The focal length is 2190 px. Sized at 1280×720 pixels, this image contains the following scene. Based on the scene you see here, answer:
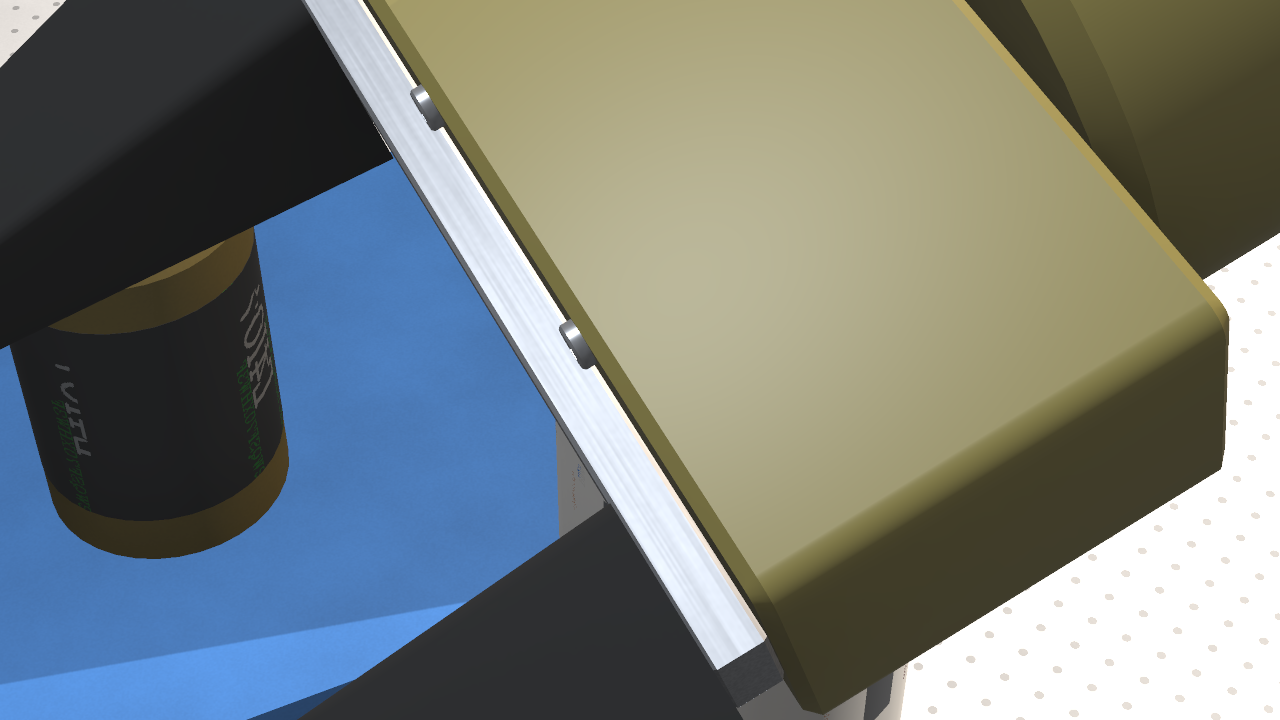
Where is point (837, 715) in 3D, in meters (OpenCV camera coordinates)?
(0.040, 0.073, 0.448)

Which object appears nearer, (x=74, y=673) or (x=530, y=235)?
(x=530, y=235)

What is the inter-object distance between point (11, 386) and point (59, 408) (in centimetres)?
8.7

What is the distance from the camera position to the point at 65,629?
55.7 centimetres

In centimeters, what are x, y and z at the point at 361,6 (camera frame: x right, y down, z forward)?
(-3.1, -3.9, 24.4)

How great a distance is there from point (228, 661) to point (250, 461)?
53 millimetres

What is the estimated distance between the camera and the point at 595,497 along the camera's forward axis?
41.5cm

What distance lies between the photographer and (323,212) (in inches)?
26.58

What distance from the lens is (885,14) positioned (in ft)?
0.70

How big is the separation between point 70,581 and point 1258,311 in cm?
35.2

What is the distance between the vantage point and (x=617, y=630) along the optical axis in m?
0.19

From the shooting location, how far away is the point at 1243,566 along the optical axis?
0.58m

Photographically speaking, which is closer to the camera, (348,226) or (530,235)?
(530,235)

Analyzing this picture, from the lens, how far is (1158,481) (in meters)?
0.21

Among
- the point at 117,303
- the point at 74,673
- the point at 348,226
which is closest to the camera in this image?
the point at 117,303

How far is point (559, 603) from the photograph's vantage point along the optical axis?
0.20 meters

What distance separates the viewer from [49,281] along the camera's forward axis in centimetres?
24.4

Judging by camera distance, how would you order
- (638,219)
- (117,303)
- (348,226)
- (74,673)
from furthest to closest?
1. (348,226)
2. (74,673)
3. (117,303)
4. (638,219)

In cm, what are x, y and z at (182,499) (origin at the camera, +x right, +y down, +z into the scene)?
(-11.7, 3.6, 56.1)

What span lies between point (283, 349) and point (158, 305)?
116mm

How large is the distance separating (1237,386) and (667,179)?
17.93 inches

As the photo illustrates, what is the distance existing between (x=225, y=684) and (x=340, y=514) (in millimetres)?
61

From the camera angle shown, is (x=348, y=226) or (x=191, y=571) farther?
(x=348, y=226)
